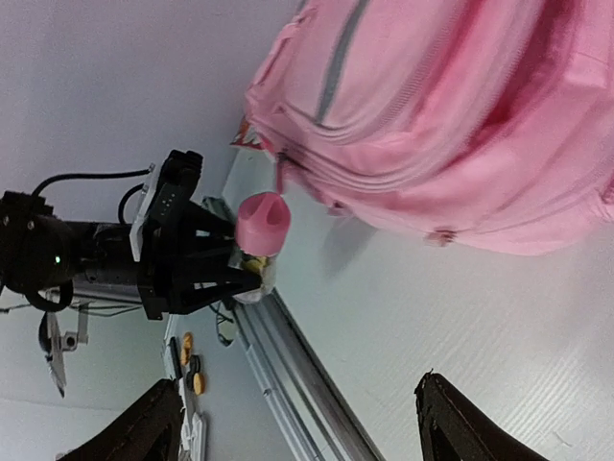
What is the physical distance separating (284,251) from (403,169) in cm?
34.1

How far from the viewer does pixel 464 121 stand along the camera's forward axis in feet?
0.423

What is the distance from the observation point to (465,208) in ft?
0.512

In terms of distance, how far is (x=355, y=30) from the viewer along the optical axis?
0.505 feet

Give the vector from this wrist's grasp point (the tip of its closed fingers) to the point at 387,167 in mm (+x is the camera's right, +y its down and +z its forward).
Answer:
(46, -85, 72)

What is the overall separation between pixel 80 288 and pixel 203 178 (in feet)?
1.411

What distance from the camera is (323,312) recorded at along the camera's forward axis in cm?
38.6

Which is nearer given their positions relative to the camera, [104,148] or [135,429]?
[135,429]

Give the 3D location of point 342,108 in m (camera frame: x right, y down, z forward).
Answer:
(0.022, -0.065, 0.165)

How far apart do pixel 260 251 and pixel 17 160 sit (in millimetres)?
622

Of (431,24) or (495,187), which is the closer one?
(431,24)

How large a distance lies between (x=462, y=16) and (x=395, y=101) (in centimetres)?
5.5

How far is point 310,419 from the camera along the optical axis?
35.5cm

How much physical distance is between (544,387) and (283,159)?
11.17 inches

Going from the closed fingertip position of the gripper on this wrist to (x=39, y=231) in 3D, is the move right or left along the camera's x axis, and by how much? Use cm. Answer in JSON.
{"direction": "left", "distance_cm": 17.4}

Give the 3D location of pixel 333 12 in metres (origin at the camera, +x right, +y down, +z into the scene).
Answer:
(0.022, -0.146, 0.187)

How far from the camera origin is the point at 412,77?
0.438 ft

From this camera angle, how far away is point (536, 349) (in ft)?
0.604

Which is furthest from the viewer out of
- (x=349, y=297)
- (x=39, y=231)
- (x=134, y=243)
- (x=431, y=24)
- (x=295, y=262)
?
(x=295, y=262)

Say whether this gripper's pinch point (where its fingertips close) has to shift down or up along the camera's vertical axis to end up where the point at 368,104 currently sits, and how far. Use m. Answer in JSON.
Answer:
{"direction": "up", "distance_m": 0.113}

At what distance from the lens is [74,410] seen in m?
0.879

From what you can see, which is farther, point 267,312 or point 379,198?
point 267,312

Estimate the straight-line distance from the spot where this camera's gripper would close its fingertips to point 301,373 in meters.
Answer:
0.320

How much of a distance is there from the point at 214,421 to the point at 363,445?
39.7 cm

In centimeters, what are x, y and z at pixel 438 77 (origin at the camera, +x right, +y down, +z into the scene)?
(6.5, -7.2, 13.3)

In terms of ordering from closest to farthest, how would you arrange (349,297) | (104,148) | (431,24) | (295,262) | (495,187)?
1. (431,24)
2. (495,187)
3. (349,297)
4. (295,262)
5. (104,148)

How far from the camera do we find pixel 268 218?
24.5 cm
